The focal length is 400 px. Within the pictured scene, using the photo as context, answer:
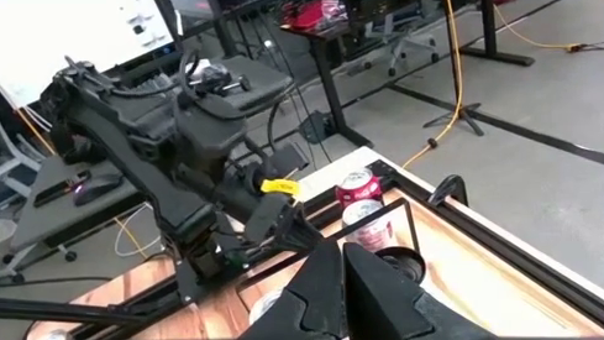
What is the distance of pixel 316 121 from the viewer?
305.5cm

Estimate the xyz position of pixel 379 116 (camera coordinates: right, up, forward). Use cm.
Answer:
(56.9, 38.5, 292.2)

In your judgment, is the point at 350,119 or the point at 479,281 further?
the point at 350,119

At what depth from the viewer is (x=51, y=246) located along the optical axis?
953 mm

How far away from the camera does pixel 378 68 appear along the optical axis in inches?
146.47

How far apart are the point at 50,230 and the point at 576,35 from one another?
3.560 m

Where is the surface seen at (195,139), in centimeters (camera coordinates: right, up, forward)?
(-10.2, 3.0, 39.0)

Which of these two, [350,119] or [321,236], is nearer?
[321,236]

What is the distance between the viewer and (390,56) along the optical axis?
3.549 m

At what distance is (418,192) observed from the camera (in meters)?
0.698

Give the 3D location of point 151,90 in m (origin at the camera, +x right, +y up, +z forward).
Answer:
(-0.187, 0.098, 0.505)

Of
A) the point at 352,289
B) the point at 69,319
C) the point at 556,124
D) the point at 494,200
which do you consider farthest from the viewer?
the point at 556,124

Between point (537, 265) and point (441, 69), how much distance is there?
3000 millimetres

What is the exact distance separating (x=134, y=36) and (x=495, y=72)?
2.590 meters

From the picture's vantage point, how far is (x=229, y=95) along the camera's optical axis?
1.072 metres

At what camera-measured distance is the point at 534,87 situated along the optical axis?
2582 millimetres

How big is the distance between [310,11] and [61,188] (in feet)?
6.385

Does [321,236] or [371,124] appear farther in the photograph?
[371,124]

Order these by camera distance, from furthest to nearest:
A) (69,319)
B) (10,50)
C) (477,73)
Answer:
(477,73), (10,50), (69,319)

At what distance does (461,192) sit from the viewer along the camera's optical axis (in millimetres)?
668

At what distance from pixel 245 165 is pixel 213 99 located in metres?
0.081

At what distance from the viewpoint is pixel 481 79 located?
9.565 feet

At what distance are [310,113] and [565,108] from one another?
5.794 feet
